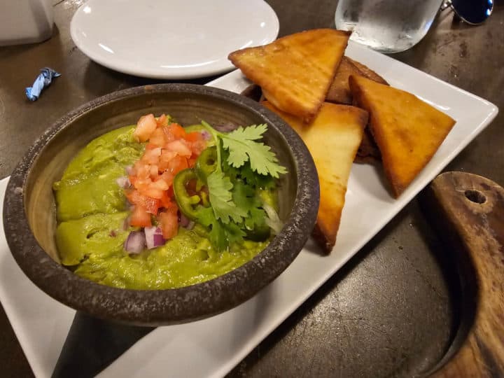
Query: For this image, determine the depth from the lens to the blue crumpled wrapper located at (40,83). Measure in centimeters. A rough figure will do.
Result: About 43cm
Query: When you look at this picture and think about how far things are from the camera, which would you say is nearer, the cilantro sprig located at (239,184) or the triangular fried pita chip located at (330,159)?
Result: The cilantro sprig
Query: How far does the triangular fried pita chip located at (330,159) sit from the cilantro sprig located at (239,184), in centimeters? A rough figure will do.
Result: About 8cm
